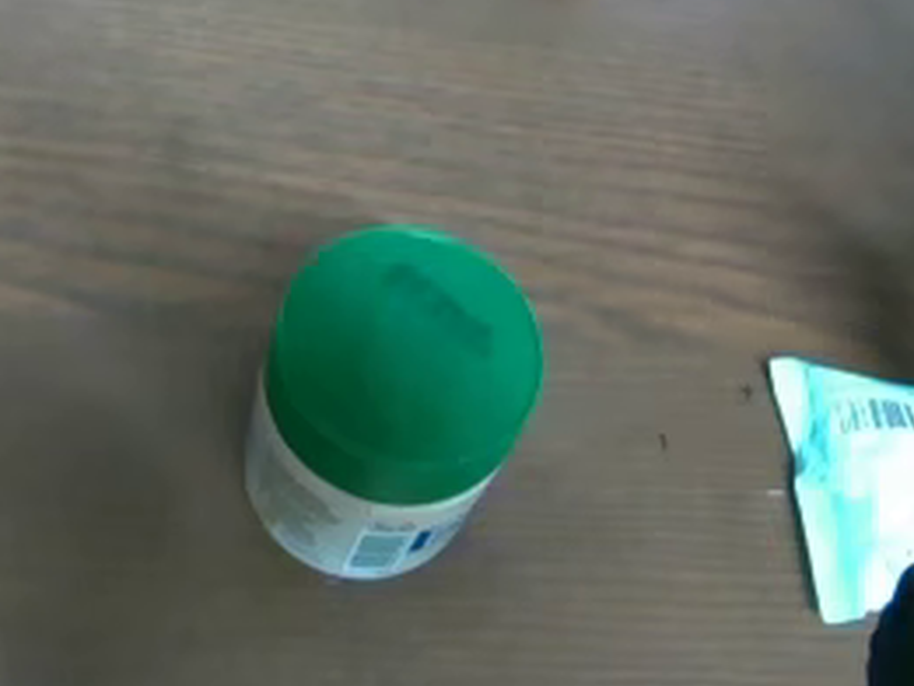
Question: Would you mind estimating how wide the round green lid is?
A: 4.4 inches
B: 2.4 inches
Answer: B

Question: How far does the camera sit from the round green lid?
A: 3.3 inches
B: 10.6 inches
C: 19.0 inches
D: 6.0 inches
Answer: B

